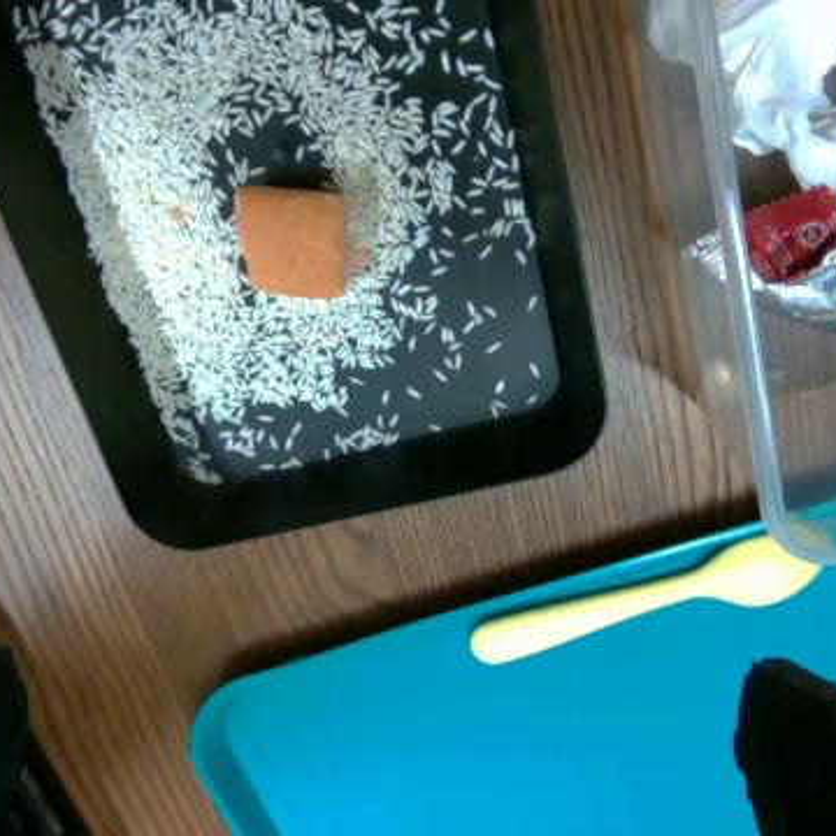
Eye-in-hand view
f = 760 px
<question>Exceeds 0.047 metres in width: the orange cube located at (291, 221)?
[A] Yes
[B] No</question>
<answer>[B] No</answer>
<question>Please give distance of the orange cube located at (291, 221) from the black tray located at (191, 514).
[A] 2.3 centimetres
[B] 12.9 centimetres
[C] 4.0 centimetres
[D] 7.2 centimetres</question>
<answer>[B] 12.9 centimetres</answer>
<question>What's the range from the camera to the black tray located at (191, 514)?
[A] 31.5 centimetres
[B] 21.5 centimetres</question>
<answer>[A] 31.5 centimetres</answer>
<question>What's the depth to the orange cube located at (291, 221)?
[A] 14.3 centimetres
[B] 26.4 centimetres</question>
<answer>[B] 26.4 centimetres</answer>
